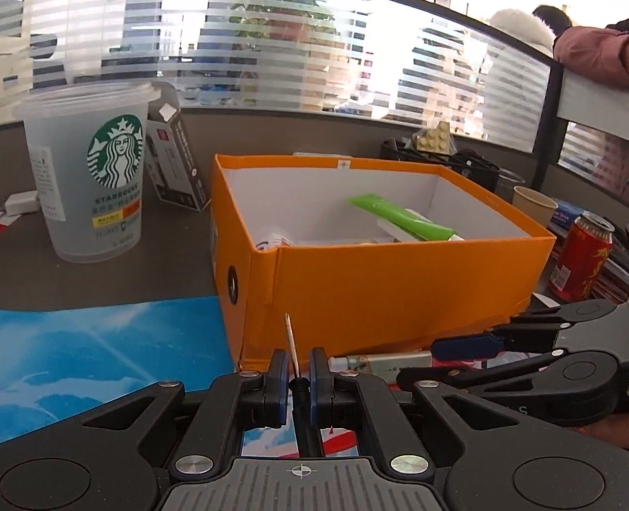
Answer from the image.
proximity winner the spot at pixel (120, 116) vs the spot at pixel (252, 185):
spot at pixel (120, 116)
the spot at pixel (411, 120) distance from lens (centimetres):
57.7
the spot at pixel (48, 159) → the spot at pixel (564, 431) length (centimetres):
39.0
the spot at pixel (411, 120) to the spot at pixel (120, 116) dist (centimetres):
45.8
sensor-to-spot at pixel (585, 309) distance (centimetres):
20.4
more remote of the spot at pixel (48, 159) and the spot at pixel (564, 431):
spot at pixel (48, 159)
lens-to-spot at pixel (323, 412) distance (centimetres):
9.6
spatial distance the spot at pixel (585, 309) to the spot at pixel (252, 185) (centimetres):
32.8
